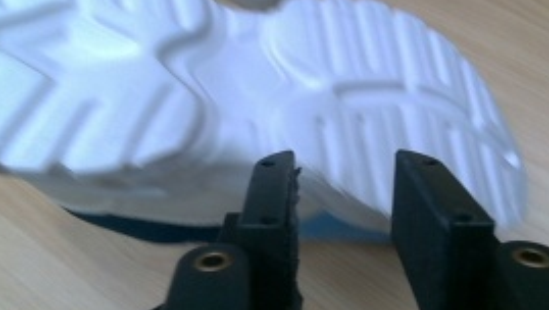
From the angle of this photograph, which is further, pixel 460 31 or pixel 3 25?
pixel 460 31

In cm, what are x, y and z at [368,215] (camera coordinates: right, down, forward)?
(3.0, 1.9, 14.1)

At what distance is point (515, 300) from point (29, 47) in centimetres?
13.5

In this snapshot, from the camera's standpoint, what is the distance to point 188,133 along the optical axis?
0.130 m

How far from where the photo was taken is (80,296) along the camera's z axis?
0.217 metres

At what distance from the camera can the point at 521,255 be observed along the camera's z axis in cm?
6.8

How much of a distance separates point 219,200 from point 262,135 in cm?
3.1

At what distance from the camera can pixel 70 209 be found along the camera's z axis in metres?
0.166

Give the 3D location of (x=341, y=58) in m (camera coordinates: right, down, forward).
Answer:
(0.025, -0.035, 0.161)

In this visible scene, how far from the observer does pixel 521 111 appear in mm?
222

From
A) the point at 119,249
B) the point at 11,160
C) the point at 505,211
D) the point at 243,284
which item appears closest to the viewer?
the point at 243,284

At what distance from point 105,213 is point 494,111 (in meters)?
0.162

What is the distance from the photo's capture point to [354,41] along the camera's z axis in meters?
0.167

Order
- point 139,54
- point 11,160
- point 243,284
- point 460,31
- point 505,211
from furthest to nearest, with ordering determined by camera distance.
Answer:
point 460,31
point 505,211
point 139,54
point 11,160
point 243,284

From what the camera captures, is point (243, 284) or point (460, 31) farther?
point (460, 31)

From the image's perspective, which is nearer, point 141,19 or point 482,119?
point 141,19

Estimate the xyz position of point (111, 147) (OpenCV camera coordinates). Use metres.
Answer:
(-0.043, -0.002, 0.122)

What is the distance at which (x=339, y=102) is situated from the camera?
151mm

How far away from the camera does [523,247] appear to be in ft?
0.228

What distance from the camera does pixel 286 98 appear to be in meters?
0.149

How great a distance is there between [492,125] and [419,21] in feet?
0.177

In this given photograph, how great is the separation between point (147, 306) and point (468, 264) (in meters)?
0.174

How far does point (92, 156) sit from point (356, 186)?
0.247 feet
